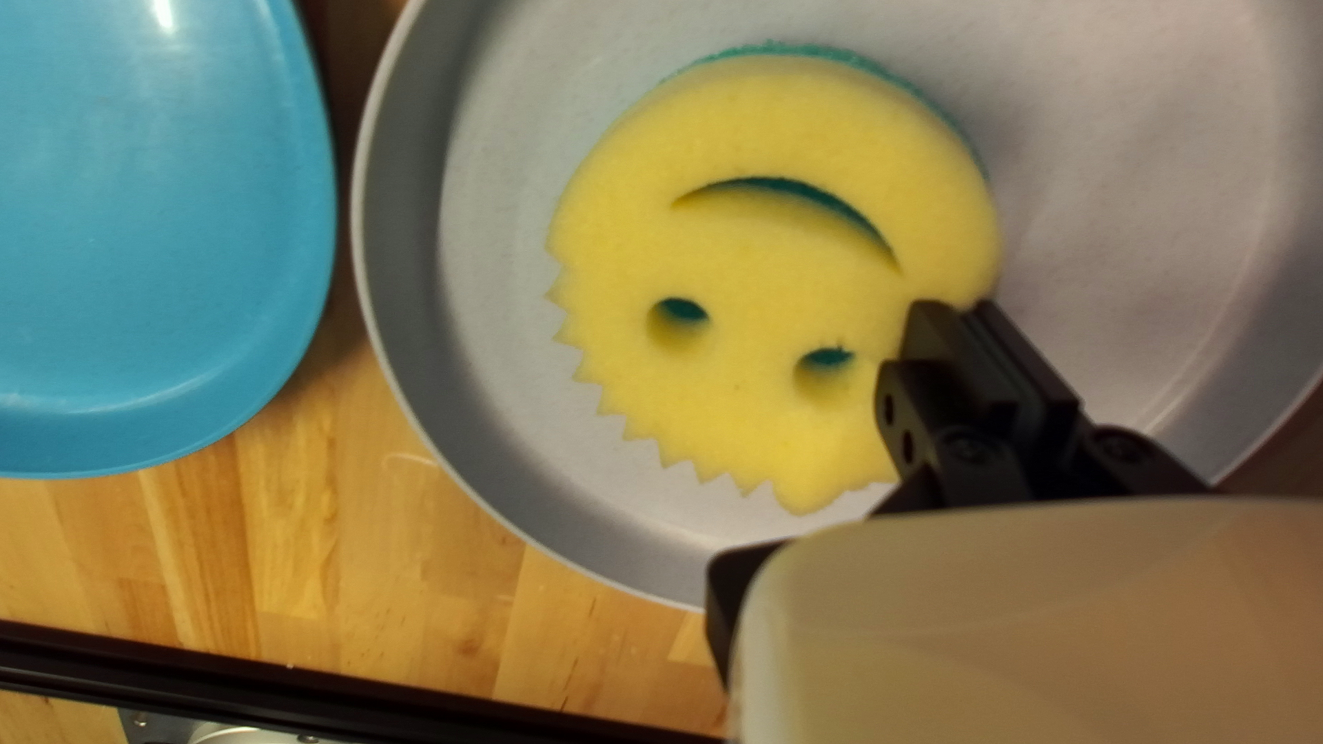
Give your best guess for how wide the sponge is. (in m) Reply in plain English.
About 0.076 meters across.
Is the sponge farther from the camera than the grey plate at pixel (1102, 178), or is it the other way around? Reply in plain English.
The grey plate lies farther out.
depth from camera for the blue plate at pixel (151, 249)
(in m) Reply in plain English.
About 0.206 meters.
